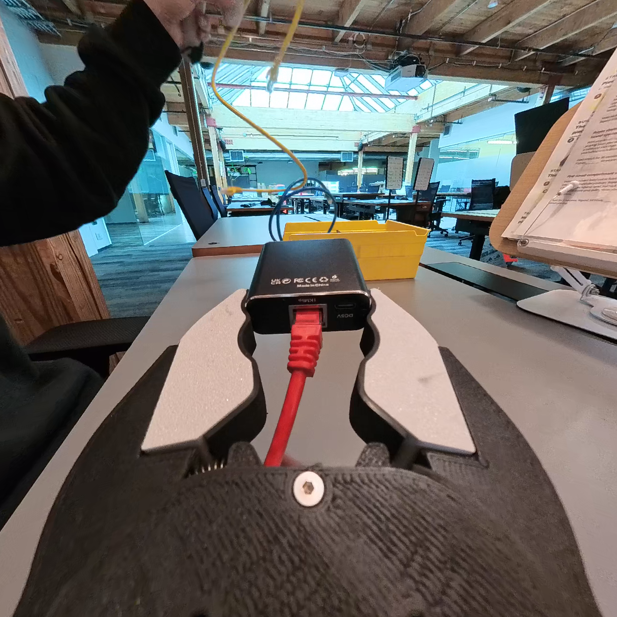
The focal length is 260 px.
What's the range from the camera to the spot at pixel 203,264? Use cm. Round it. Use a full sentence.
The spot at pixel 203,264 is at a depth of 69 cm.
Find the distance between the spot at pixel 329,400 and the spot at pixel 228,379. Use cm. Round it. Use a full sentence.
The distance of the spot at pixel 329,400 from the spot at pixel 228,379 is about 18 cm.
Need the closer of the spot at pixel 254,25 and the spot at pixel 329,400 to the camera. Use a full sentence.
In this photo, of the spot at pixel 254,25 and the spot at pixel 329,400, the one closer to the camera is the spot at pixel 329,400.
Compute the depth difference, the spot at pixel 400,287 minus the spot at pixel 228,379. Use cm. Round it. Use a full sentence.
Subtracting the depth of the spot at pixel 228,379 from that of the spot at pixel 400,287 gives 43 cm.
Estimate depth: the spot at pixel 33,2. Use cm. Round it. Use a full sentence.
From the lens, the spot at pixel 33,2 is about 330 cm away.
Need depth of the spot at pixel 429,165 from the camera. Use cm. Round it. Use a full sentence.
The distance from the camera to the spot at pixel 429,165 is 291 cm.
